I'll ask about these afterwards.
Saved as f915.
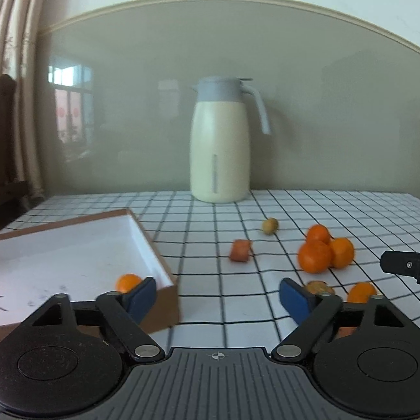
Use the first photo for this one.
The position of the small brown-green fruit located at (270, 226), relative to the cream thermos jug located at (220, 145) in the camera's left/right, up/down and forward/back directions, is 8 centimetres to the right, 16 centimetres down and 10 centimetres back.
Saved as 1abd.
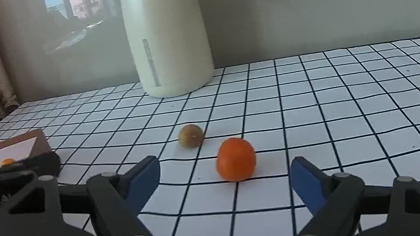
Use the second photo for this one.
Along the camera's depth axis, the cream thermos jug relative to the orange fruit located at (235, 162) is farther.
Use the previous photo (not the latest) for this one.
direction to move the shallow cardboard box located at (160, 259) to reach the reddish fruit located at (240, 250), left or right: right
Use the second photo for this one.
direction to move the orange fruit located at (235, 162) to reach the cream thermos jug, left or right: left
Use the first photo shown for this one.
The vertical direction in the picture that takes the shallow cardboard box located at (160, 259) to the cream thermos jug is up.
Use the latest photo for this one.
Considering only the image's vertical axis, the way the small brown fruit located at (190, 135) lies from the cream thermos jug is down.
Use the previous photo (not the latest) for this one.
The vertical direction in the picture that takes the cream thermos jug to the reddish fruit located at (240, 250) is down.
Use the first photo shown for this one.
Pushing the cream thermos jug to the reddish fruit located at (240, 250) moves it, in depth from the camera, closer
